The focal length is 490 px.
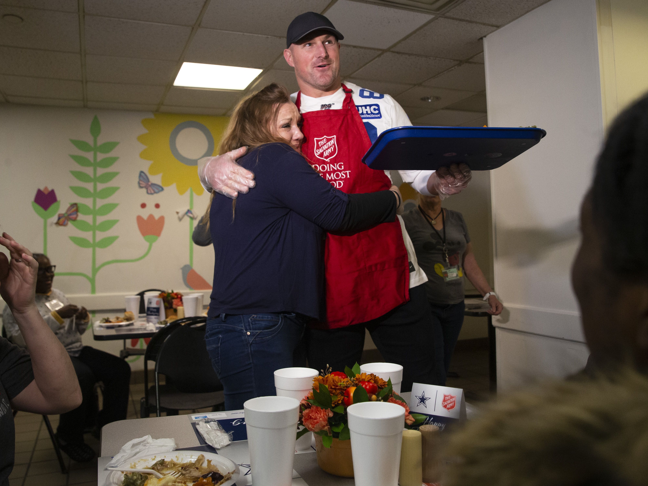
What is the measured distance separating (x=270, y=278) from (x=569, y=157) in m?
2.22

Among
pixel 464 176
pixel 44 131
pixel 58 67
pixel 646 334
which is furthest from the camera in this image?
pixel 44 131

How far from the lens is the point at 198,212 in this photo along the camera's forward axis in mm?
5441

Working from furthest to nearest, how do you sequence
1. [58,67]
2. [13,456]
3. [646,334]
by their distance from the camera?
[58,67] > [13,456] > [646,334]

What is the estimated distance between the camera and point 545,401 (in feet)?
0.94

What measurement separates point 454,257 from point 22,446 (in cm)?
317

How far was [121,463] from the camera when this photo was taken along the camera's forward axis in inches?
33.0

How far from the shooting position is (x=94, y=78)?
13.8ft

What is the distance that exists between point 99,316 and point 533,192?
4.18 metres

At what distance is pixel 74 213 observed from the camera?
16.3 ft

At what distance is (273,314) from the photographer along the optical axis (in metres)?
1.27

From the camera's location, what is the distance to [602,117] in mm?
2614

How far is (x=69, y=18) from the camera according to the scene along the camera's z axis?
3123 mm

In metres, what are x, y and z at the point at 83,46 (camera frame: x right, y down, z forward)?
(-1.74, -1.42, 3.55)

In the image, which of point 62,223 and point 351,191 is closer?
point 351,191

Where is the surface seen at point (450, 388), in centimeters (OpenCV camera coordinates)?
(25, 29, 99)

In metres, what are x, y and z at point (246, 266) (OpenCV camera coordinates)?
(-0.21, 0.06, 1.31)

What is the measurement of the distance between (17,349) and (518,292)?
280 centimetres

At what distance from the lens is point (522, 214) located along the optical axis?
10.2 ft

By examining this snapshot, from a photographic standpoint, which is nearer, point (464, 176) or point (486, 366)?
point (464, 176)

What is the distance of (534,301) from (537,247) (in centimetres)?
33

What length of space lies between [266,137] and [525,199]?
2.18m

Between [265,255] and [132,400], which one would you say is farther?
[132,400]
